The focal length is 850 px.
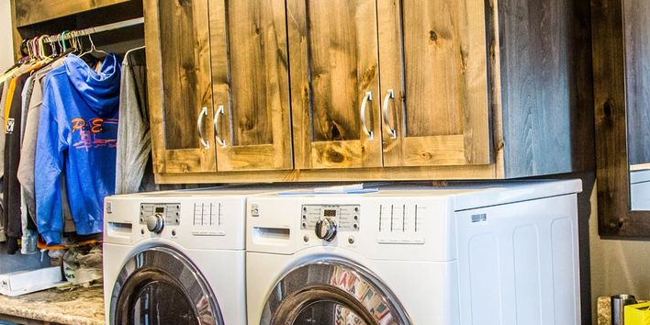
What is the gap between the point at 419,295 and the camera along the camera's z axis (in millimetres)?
1812

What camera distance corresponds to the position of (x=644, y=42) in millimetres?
2234

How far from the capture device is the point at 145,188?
3316mm

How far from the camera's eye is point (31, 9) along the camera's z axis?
365 centimetres

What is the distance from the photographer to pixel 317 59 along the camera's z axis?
7.70 feet

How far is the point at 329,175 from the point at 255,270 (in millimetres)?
356

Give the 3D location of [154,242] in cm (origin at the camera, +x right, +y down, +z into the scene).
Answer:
(-49, 23, 250)

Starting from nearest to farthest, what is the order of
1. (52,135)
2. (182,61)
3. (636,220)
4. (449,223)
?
(449,223)
(636,220)
(182,61)
(52,135)

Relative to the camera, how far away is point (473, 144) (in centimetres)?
199

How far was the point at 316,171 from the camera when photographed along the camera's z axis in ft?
7.87

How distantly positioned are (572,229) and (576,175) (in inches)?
6.9

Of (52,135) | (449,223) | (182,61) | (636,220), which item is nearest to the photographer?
(449,223)

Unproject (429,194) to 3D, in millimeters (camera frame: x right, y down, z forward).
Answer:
(238, 72, 1917)

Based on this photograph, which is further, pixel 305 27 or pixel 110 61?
pixel 110 61

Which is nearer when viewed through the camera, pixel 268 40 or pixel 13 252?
pixel 268 40

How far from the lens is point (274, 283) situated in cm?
212

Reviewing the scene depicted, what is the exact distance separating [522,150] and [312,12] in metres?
0.72

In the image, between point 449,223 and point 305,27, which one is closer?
point 449,223

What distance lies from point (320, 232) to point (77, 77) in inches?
64.3

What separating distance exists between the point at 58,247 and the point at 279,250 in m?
1.63

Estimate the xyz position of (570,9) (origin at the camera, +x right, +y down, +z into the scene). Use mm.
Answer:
(662, -414, 2238)

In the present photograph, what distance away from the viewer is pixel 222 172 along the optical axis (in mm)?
2676

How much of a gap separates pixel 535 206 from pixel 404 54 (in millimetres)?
505
